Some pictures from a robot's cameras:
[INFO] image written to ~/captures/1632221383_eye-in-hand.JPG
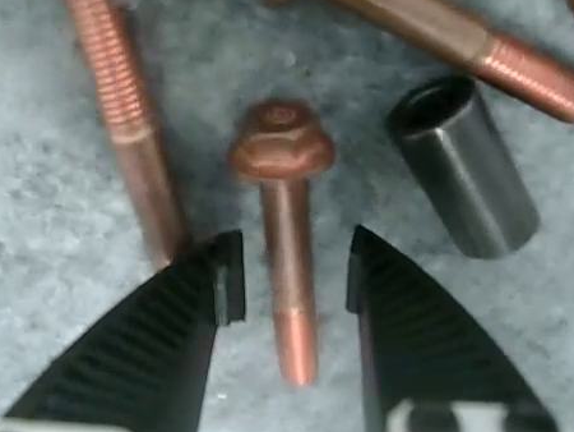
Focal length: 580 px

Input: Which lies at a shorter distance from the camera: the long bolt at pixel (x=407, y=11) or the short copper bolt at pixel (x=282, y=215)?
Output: It's the long bolt.
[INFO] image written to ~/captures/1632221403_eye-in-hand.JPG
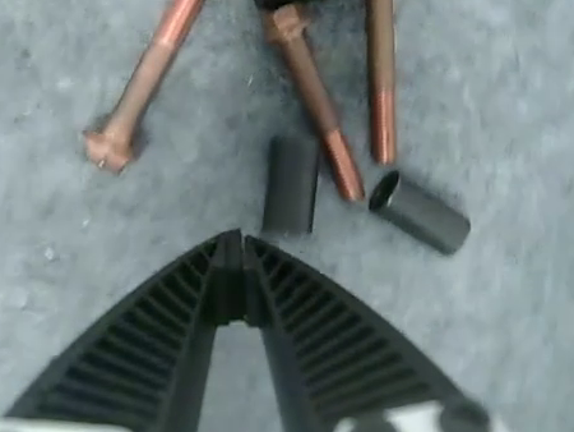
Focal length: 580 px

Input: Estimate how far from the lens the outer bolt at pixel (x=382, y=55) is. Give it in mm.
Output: About 181 millimetres.
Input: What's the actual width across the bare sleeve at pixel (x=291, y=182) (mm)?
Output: Probably around 15 millimetres.
